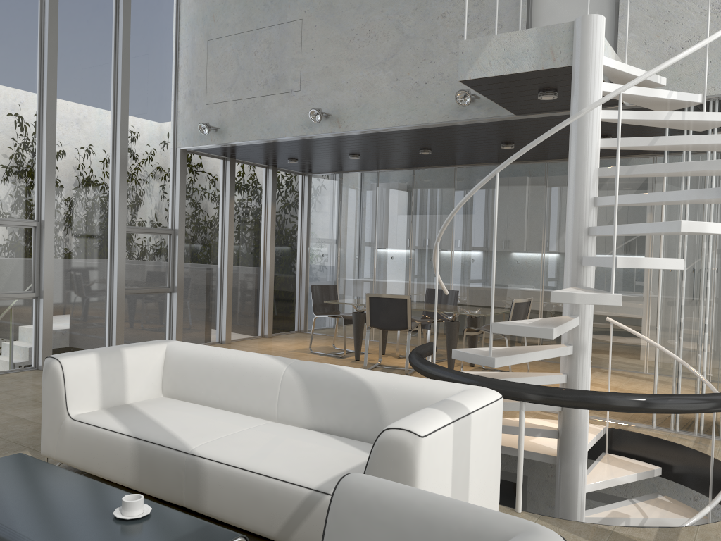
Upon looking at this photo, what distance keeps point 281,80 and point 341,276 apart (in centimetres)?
374

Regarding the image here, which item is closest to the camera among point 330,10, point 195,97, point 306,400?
point 306,400

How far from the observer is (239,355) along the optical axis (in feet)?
13.0

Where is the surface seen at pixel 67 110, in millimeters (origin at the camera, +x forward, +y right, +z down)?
(7034, -3296, -1797)

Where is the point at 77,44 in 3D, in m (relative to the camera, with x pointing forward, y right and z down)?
(7.09, -3.22, -2.57)

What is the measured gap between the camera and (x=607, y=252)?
26.0 ft

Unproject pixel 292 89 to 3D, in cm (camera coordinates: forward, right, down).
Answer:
(720, -78, -209)

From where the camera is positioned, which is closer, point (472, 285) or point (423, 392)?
point (423, 392)

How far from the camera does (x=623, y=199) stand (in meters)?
3.98

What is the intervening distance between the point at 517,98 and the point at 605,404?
2.90 m

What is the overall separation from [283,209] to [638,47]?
6226 millimetres

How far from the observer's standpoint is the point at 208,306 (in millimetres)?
8919

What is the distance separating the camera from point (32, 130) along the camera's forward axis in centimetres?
670

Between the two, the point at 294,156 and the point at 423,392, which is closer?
the point at 423,392

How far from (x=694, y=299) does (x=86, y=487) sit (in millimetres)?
4941

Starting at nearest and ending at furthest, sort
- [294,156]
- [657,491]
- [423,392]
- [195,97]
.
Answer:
[423,392]
[657,491]
[195,97]
[294,156]

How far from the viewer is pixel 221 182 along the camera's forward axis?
9042 mm

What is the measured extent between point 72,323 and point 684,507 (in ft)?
20.8

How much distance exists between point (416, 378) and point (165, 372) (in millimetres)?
1837

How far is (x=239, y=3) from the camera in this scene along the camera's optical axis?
7653 mm

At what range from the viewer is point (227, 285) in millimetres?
9059

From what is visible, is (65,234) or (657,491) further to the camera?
(65,234)

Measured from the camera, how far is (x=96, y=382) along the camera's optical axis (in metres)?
3.83
